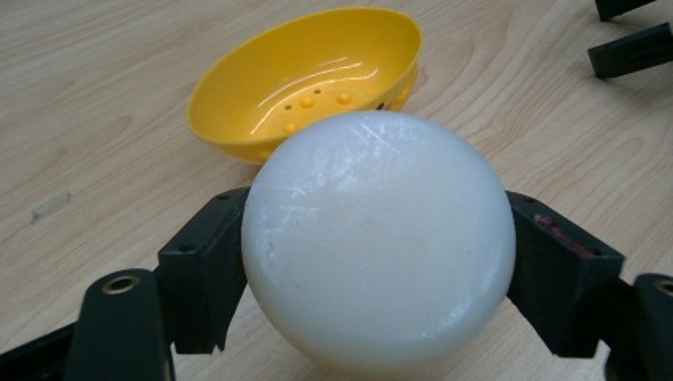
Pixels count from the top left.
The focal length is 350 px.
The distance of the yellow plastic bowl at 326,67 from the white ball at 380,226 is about 6.0 inches.
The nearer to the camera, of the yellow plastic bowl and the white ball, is the white ball.
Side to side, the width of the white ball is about 2.4 inches.
